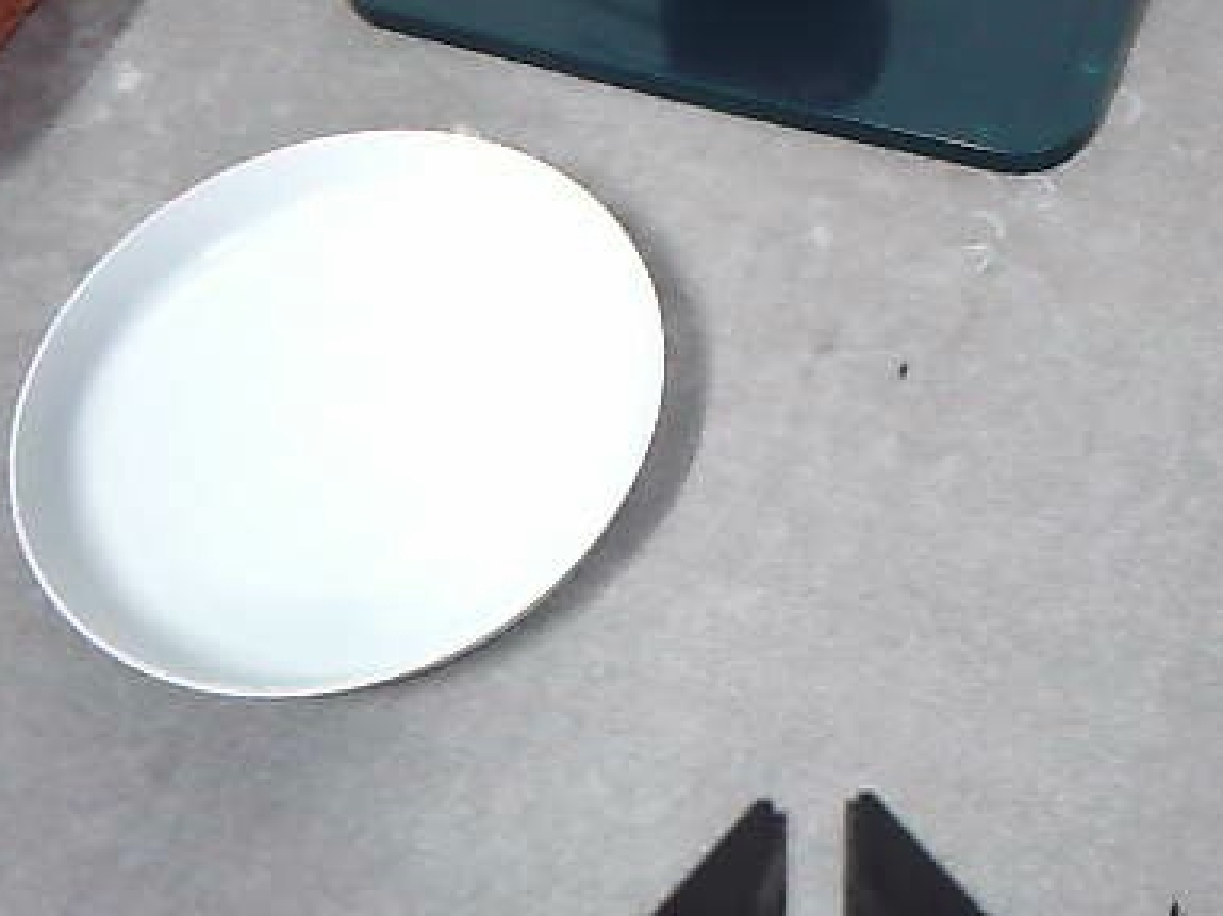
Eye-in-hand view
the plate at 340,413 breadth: 7 inches
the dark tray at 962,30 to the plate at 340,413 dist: 9 inches
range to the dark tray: 18 inches
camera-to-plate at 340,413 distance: 17 inches
